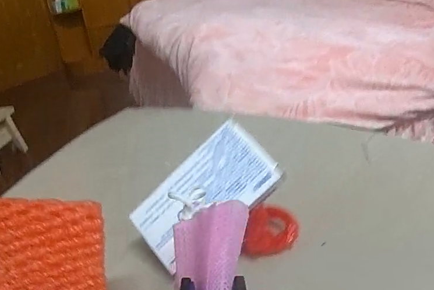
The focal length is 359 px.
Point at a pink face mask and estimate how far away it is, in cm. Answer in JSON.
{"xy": [212, 259], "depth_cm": 11.6}
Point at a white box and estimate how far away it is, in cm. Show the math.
Pixel: (206, 189)
Opposite edges: (150, 248), (260, 145)
Apparent size = √((260 - 150)² + (248 - 145)²) = 151 px
Physical size ≈ 10.5 cm
Distance from the camera = focal length × physical size / apparent size = 359 × 10.5 / 151 = 25.0 cm
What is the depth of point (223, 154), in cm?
24.2
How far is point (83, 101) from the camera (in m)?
2.374
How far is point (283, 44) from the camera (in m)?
0.654
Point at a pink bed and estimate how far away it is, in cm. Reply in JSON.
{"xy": [355, 55], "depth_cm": 63.5}
